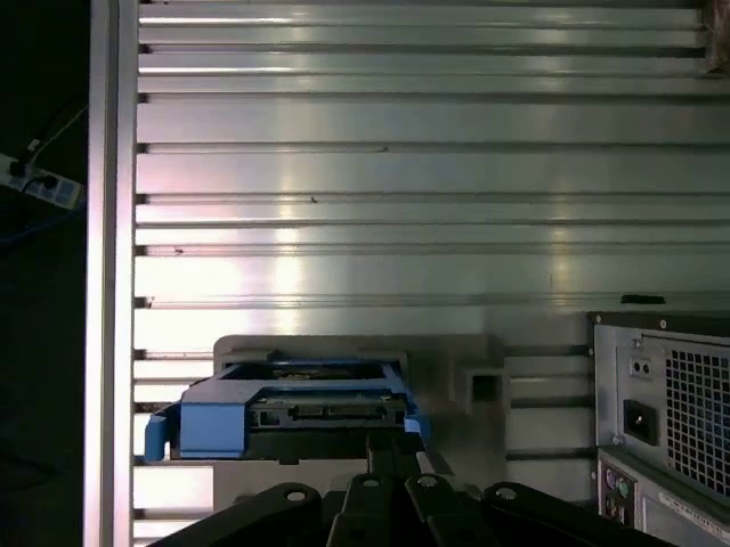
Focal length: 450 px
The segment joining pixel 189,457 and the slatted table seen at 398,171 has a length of 25.2 centimeters.
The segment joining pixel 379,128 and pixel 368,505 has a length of 30.6 centimeters.
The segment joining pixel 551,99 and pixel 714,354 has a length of 22.1 centimeters.
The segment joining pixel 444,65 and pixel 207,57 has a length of 18.8 centimeters.
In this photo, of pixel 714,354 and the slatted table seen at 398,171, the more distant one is the slatted table seen at 398,171.
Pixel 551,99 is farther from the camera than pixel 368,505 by 25.8 centimeters.
